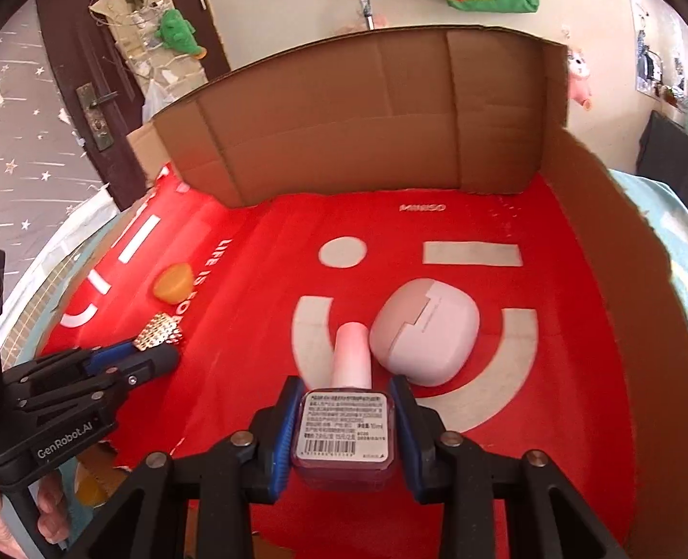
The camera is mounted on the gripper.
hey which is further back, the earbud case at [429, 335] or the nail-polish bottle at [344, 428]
The earbud case is more distant.
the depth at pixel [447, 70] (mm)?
157 millimetres or so.
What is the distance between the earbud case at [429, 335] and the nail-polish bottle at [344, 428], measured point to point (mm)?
That's roughly 54 millimetres.
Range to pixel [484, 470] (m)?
About 0.057 metres from the camera.
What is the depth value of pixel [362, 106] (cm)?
Its depth is about 19.5 centimetres.
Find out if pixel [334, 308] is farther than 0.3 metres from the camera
No.
